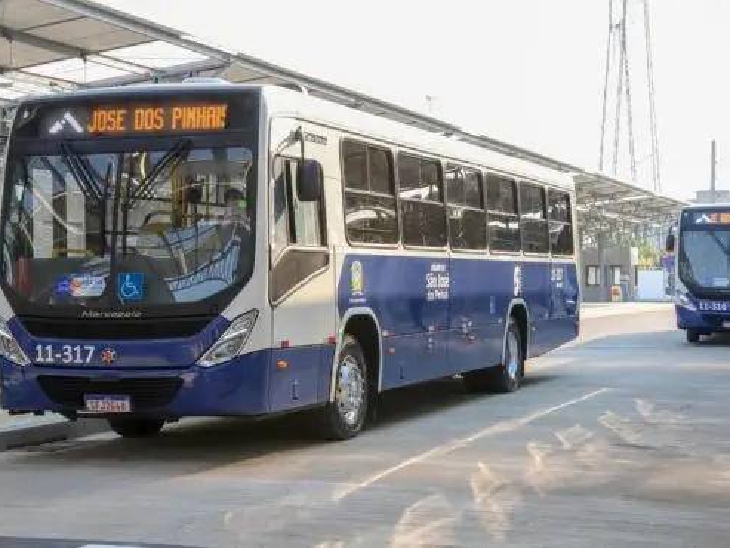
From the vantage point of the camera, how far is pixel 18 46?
1728 cm

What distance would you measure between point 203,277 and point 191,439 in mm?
2656

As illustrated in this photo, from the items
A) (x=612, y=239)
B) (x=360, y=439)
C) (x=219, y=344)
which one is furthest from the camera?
(x=612, y=239)

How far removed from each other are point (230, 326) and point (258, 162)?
139 centimetres

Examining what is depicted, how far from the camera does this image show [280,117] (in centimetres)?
997

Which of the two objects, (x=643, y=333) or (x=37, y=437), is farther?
(x=643, y=333)

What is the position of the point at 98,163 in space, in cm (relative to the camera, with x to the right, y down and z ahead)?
(-226, -93, 993)

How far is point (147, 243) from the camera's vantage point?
963cm

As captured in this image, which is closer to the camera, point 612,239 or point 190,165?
point 190,165

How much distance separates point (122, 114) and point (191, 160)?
787 mm

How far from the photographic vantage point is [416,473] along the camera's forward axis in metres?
9.23

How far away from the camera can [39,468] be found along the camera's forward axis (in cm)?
974

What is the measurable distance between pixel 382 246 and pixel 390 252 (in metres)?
0.18

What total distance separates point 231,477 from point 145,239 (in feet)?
6.87

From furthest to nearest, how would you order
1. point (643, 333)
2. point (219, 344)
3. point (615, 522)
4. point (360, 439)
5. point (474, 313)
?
point (643, 333) > point (474, 313) > point (360, 439) > point (219, 344) > point (615, 522)

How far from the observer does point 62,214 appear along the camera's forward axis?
32.7 feet

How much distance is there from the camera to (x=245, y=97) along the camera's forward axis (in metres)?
9.84

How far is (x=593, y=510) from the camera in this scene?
305 inches

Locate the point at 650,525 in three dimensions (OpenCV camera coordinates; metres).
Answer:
(1.80, 1.58, 7.31)

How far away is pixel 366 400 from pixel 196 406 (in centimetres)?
249

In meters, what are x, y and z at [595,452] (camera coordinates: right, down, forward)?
(2.06, 1.59, 10.34)

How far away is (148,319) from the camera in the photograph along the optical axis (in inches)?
374

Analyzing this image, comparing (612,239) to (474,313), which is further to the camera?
(612,239)
